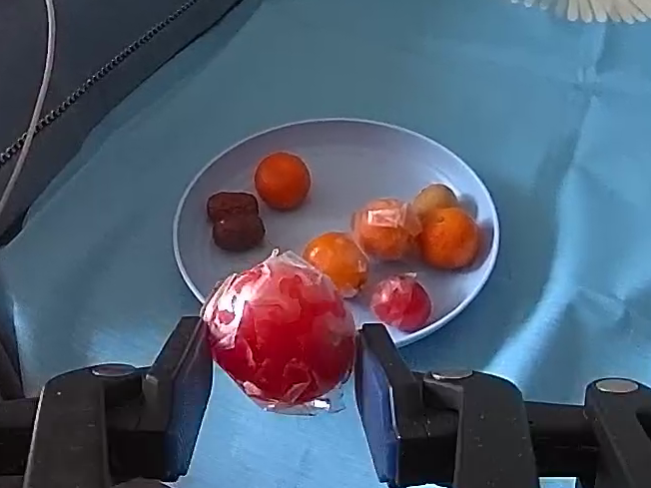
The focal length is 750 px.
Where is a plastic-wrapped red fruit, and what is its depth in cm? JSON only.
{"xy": [282, 330], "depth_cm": 12.5}
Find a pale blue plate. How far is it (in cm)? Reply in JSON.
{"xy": [359, 164], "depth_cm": 50.6}
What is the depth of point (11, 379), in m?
0.399
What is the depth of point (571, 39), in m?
0.616
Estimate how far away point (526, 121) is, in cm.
54.3
